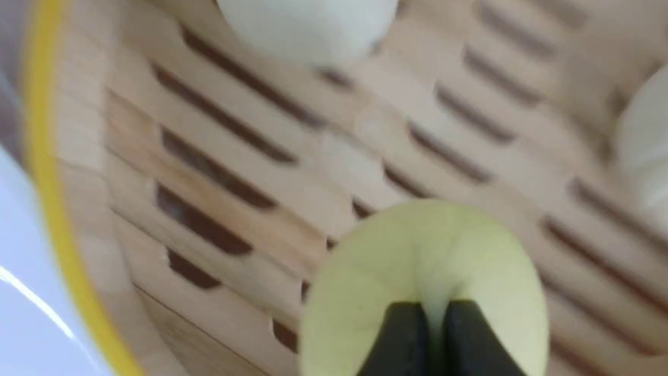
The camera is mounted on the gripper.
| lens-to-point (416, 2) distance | 24 centimetres |
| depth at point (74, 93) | 22 centimetres |
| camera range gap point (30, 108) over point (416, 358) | 12 centimetres |
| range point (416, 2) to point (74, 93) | 12 centimetres |
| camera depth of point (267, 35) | 24 centimetres |
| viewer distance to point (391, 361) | 9 centimetres |
